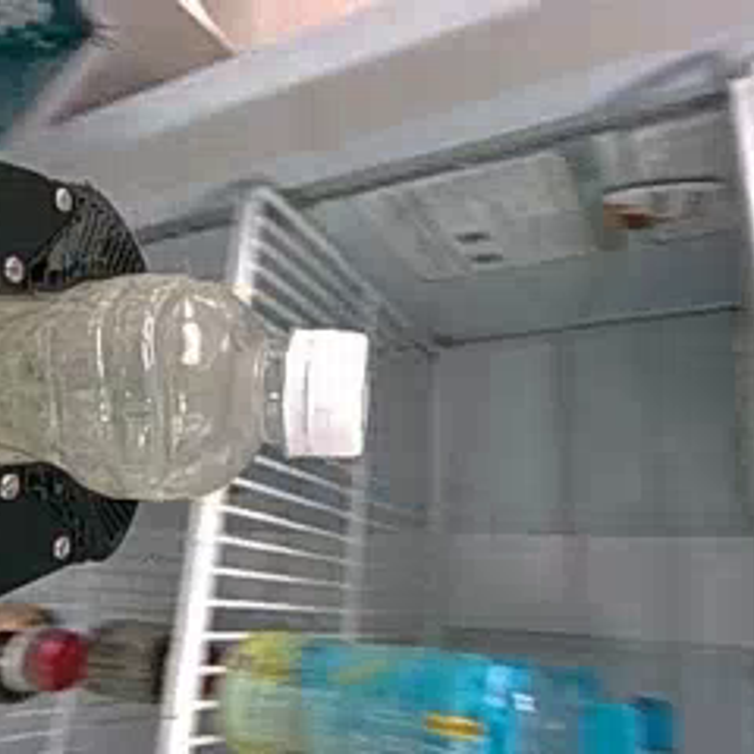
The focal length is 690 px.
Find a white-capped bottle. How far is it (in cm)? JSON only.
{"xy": [127, 381], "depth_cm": 13.0}
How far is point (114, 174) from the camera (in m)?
0.448
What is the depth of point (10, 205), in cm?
13.3
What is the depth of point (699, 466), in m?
0.585
